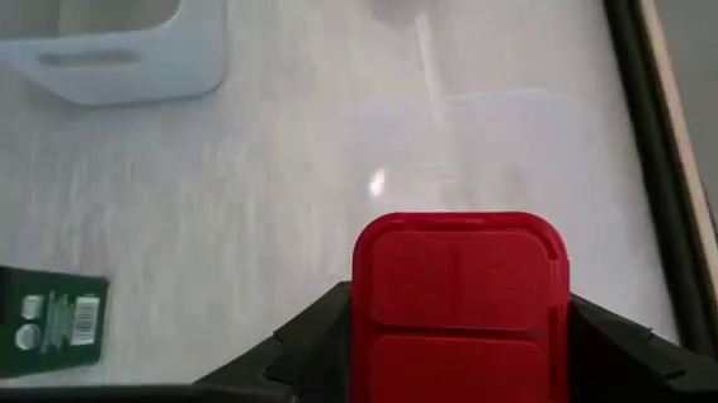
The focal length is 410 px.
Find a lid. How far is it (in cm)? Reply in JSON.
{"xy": [459, 304], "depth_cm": 9.1}
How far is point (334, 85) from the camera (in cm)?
33.2
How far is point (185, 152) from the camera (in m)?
0.313
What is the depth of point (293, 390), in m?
0.061
